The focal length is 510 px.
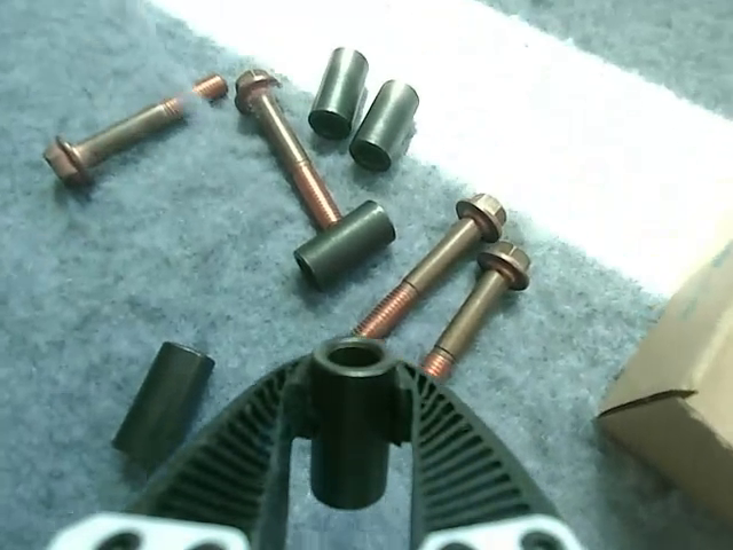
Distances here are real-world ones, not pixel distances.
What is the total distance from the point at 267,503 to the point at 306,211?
0.13 metres

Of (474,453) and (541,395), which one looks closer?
(474,453)

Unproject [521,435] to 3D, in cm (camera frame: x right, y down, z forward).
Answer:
(4.7, 5.3, 17.0)

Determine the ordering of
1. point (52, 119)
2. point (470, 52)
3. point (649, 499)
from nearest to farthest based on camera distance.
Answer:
1. point (649, 499)
2. point (52, 119)
3. point (470, 52)

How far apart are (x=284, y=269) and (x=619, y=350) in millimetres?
123

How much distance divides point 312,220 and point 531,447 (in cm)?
11.2

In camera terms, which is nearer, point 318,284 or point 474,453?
point 474,453

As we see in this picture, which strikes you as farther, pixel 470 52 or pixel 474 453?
pixel 470 52

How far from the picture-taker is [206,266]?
189 mm

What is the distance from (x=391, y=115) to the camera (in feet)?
0.66

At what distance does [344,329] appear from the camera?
0.597 ft

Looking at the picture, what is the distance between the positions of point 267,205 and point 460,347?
0.299 feet

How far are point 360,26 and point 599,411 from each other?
7.53 inches

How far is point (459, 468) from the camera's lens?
8.9 centimetres

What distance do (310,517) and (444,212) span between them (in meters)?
0.12

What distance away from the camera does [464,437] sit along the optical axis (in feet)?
0.32

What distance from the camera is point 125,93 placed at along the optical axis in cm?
21.8

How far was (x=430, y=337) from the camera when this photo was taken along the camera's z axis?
182 millimetres

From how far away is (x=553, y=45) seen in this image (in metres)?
0.24

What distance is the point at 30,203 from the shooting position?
0.643ft

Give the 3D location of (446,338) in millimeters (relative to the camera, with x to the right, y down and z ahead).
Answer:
(22, 21, 175)

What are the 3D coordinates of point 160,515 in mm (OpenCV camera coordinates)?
(-32, 35, 76)

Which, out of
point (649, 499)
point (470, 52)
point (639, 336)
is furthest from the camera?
point (470, 52)
